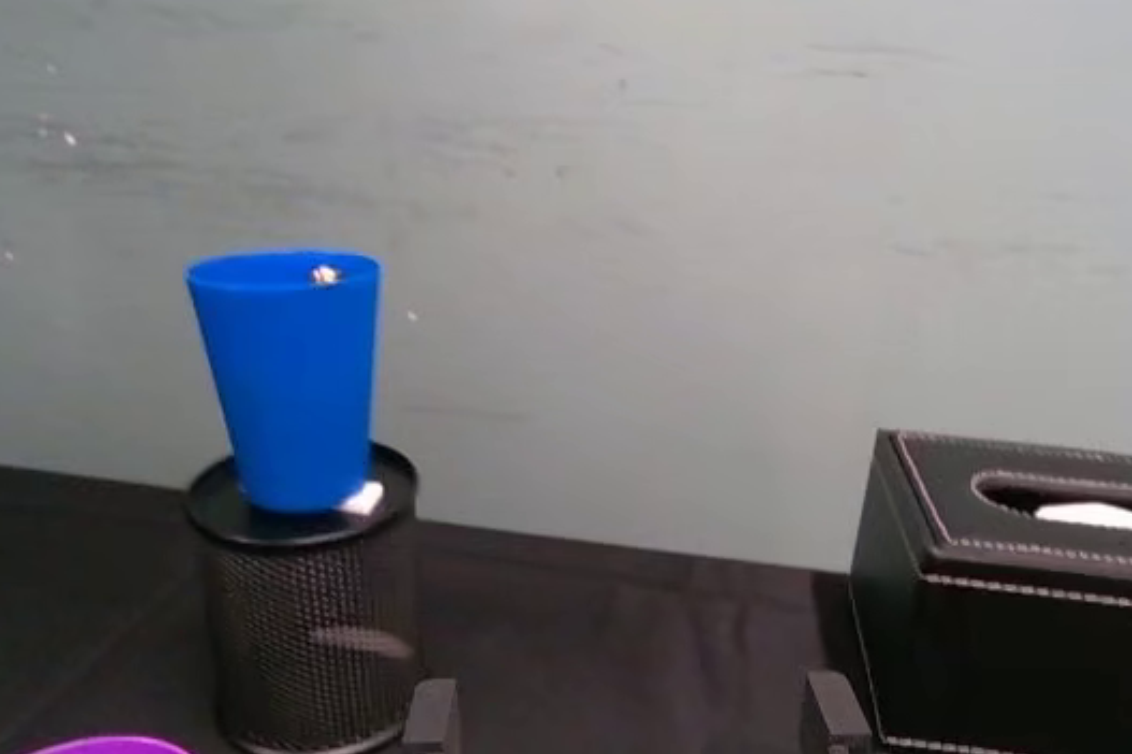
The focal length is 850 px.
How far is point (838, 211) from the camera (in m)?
0.688
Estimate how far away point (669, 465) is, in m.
0.791
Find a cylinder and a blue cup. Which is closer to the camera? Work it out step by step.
Cylinder: pixel (308, 593), depth: about 28.4 cm
Blue cup: pixel (291, 319), depth: about 25.7 cm
Compare the depths: 25.7 < 28.4
Closer to the camera: blue cup
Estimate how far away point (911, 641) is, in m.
0.312
